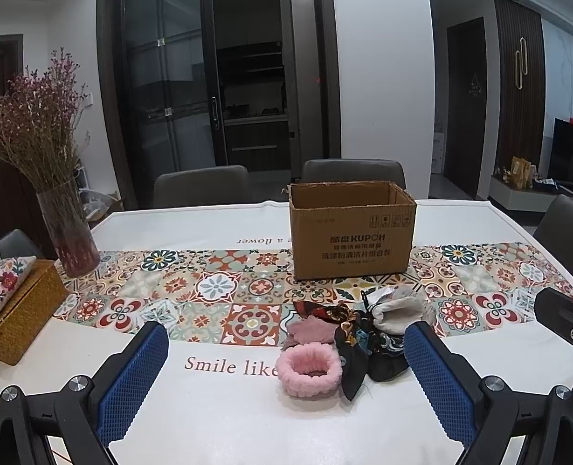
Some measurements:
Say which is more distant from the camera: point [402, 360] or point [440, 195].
My answer is point [440, 195].
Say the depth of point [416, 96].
1.43 meters from the camera.
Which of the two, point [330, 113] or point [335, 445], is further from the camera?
Point [330, 113] is further.
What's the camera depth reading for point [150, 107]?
I'd say 1.67 meters.
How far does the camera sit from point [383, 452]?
Roughly 0.25 meters.
